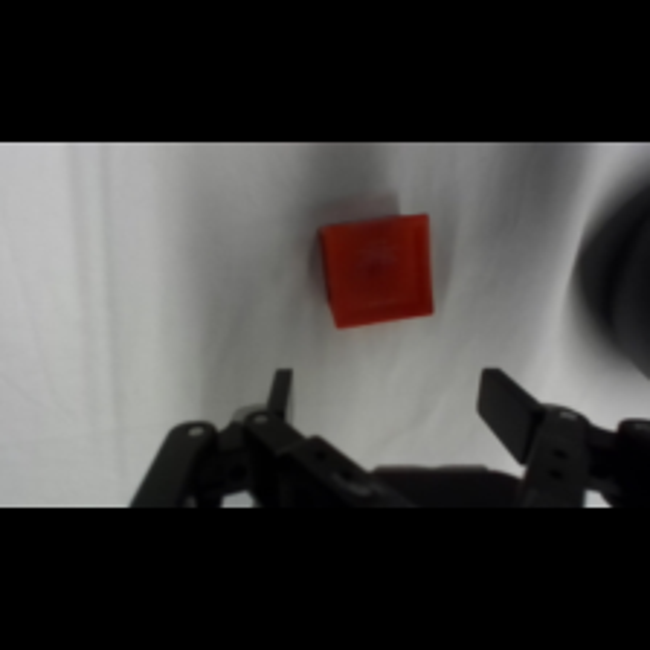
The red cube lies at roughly 19 centimeters from the camera.
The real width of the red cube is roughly 6 centimeters.
